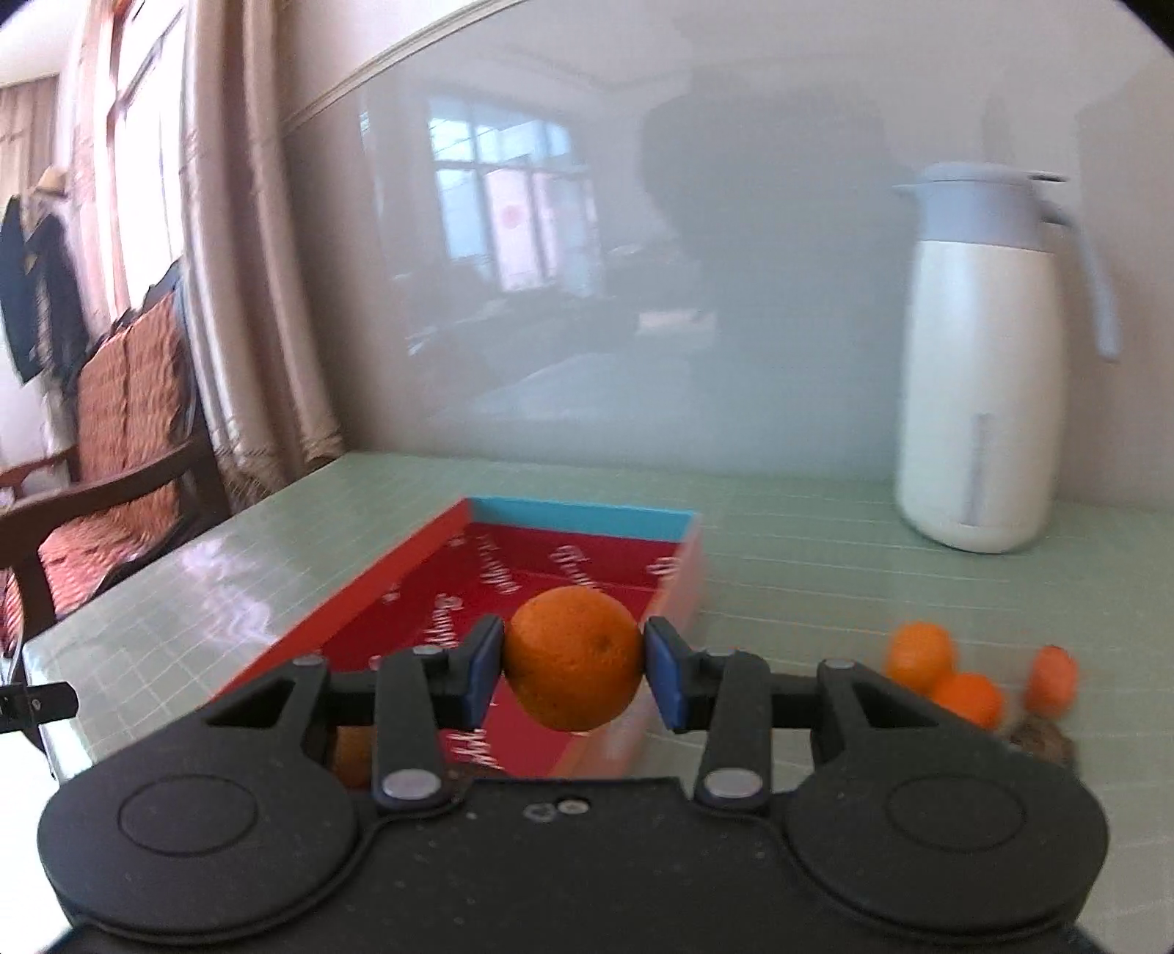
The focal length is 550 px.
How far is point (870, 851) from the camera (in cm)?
4.1
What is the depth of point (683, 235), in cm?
43.6
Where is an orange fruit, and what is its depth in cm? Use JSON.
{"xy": [572, 654], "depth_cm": 11.2}
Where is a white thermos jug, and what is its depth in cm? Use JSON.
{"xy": [984, 336], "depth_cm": 25.2}
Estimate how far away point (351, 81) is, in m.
0.519
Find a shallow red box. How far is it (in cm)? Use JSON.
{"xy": [483, 555], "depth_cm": 38.0}
